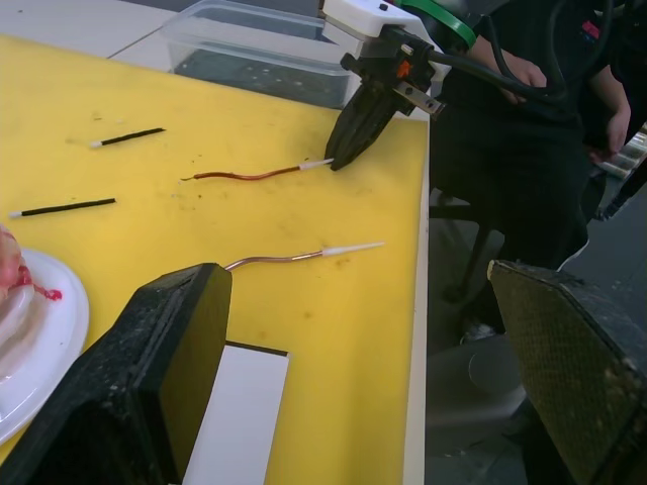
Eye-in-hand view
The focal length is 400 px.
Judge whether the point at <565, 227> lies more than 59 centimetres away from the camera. yes
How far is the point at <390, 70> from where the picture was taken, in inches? 11.2
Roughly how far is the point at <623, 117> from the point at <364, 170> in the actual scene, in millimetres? 959
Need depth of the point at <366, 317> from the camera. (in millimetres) 233
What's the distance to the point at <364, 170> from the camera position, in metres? 0.342
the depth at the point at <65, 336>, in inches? 7.4
